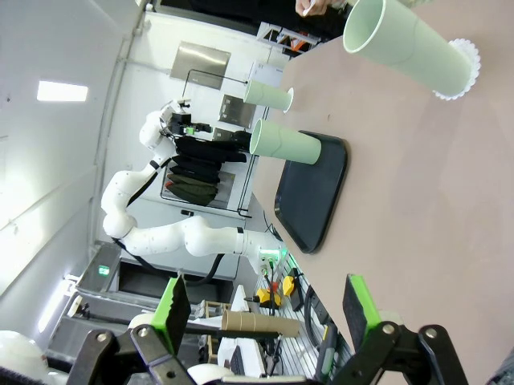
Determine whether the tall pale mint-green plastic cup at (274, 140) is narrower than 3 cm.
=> No
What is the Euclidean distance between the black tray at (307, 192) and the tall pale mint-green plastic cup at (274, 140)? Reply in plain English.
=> About 15.9 cm, straight-line.
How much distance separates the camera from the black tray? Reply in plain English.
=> I'd estimate 70.4 cm.
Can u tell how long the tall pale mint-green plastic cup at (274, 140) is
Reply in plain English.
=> About 17.2 cm.
